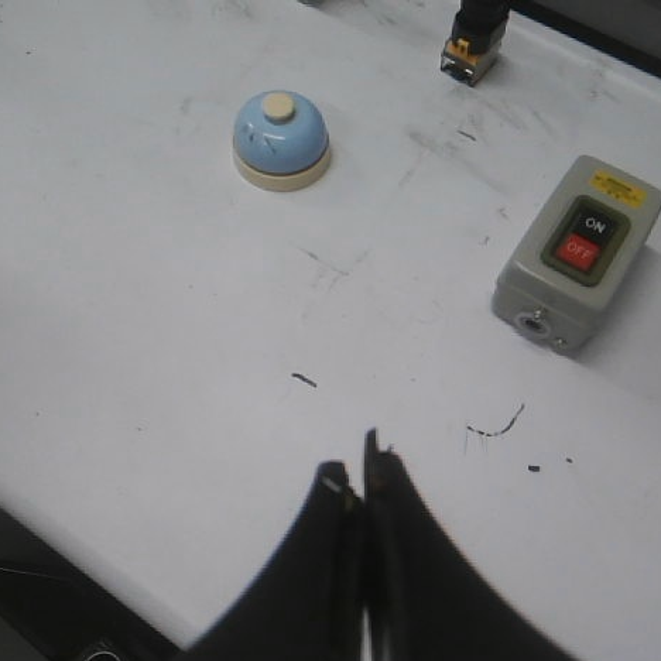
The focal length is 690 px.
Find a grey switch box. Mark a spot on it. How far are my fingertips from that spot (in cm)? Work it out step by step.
Where the fingertips would meet: at (366, 513), depth ≈ 11.7 cm
Grey switch box: at (561, 278), depth ≈ 36.2 cm
Ahead = object depth - fingertip depth = 36.2 - 11.7 = 24.5 cm
Right of the fingertips ≈ 10.7 cm
Down from the fingertips ≈ -5.5 cm
Distance = sqrt(ahead^2 + right^2 + down^2) = sqrt(24.5^2 + 10.7^2 + (-5.5)^2) = 27.3 cm
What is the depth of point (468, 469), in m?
0.36
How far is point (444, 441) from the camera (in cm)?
37.1
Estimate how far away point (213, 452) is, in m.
0.36
